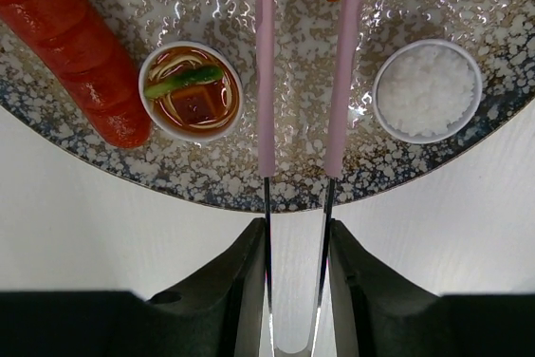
### Seen from in front of a backlit sign showing this photo, does the white rice cup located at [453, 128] appear to the left or right of the red sausage?
right

### If you're looking at the white rice cup in the image and want to look at the red sausage next, which way do you shift your gaze, right or left?
left

### Would turning the camera to the right make the speckled plate located at [522, 20] drift toward the edge of the frame?
no

### With y measured upward from the image's bottom edge, is the y of the white rice cup less than the y of the red sausage?
yes

### Trimming the picture strip by strip from its top, does the red sausage survive longer than the white rice cup?
no

